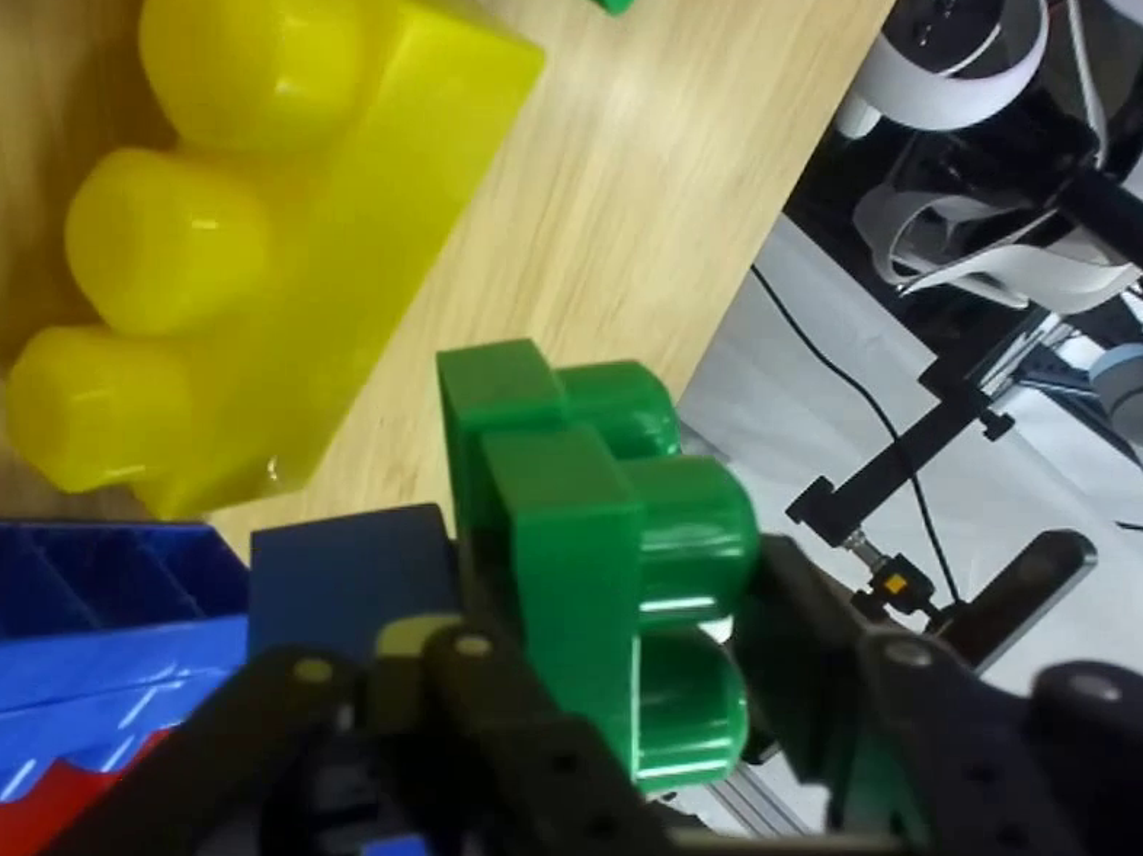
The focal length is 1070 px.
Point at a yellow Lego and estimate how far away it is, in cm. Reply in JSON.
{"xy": [341, 79], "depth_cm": 13.7}
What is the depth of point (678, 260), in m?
0.36
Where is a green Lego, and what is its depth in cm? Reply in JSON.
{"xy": [605, 526], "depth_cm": 14.6}
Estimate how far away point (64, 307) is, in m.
0.18
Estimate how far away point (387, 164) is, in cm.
15.1
